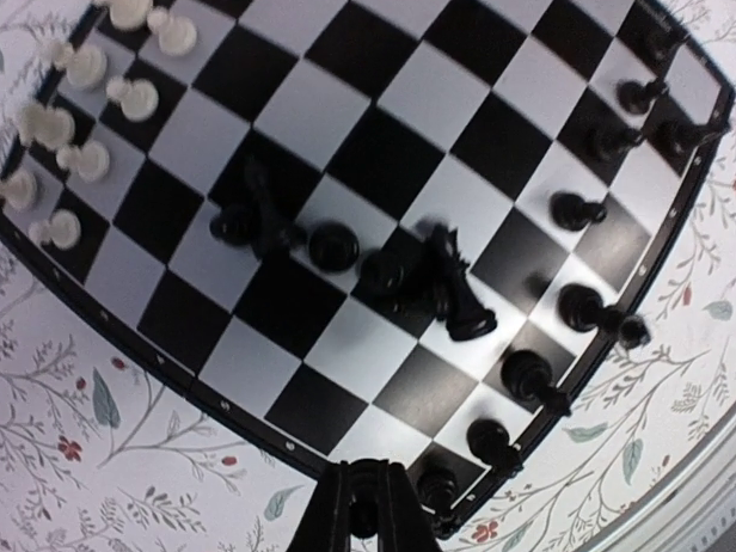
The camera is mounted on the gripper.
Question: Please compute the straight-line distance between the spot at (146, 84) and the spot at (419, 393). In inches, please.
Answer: Approximately 6.4 in.

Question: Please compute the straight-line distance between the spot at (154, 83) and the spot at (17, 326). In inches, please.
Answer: Approximately 6.0 in.

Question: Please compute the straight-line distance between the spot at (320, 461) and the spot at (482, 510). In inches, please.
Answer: Approximately 3.7 in.

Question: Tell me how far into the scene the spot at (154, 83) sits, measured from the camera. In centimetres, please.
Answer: Approximately 13.4 cm.

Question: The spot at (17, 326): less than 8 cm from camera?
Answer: Nope.

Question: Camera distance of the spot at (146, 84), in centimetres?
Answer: Approximately 13.0 cm.

